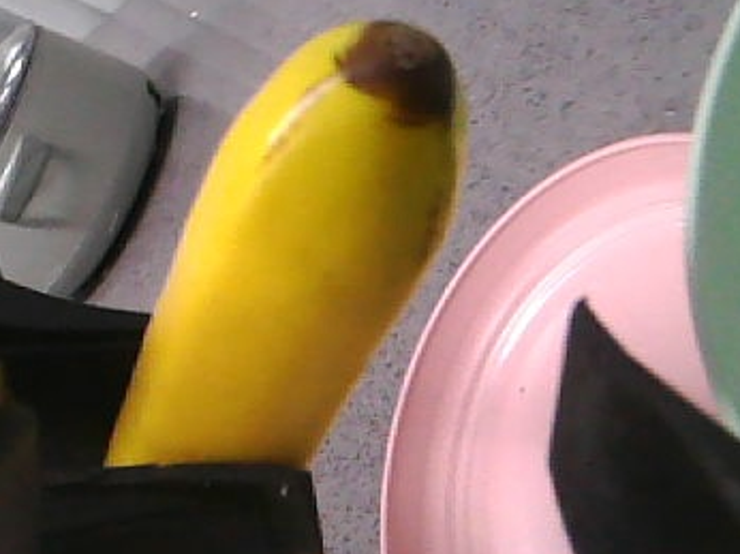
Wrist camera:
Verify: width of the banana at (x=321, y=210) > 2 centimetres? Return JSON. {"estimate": true}
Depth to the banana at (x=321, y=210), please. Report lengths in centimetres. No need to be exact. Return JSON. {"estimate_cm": 15}
